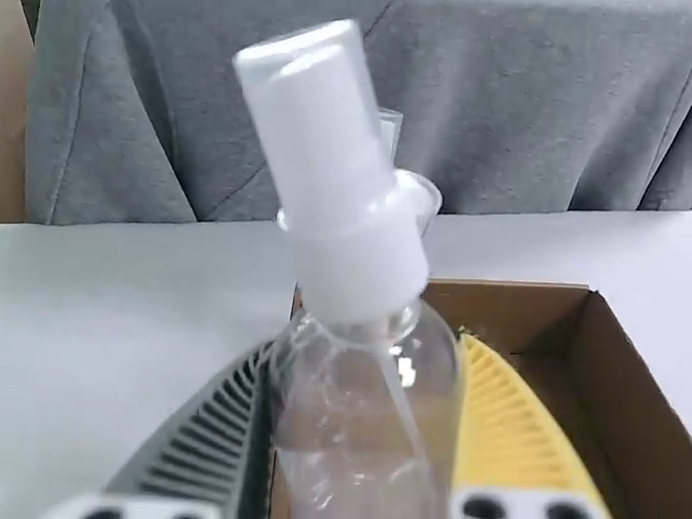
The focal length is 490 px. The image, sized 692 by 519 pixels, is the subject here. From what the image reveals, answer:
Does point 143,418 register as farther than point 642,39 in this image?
No

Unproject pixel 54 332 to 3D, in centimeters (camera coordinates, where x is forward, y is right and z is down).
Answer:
(29.6, -17.7, 4.4)

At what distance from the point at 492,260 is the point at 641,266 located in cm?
12.6

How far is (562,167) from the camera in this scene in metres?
0.418

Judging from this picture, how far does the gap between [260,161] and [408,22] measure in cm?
14.0

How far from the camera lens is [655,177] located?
45.5 cm

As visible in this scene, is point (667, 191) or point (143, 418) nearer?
point (143, 418)

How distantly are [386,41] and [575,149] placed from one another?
7.73 inches

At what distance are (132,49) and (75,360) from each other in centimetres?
19.2

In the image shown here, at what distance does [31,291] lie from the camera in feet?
1.063

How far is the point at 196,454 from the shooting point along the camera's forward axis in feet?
0.289

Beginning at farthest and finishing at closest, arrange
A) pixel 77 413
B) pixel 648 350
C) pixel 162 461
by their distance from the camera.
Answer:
pixel 648 350
pixel 77 413
pixel 162 461

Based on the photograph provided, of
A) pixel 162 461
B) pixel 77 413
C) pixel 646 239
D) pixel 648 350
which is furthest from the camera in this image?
pixel 646 239

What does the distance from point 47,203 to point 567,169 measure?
420 mm

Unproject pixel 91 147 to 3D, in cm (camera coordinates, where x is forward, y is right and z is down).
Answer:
(34.0, -17.8, -7.8)

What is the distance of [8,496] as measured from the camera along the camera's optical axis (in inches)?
8.31

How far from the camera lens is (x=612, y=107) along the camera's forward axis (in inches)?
15.58

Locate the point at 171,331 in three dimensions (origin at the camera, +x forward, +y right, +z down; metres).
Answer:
(0.304, -0.110, 0.045)

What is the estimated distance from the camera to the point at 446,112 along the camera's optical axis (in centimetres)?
36.0

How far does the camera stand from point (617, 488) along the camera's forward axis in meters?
0.230

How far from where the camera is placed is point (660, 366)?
0.308m

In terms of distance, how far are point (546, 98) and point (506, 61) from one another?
50 millimetres

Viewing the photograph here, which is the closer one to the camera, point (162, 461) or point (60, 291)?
point (162, 461)
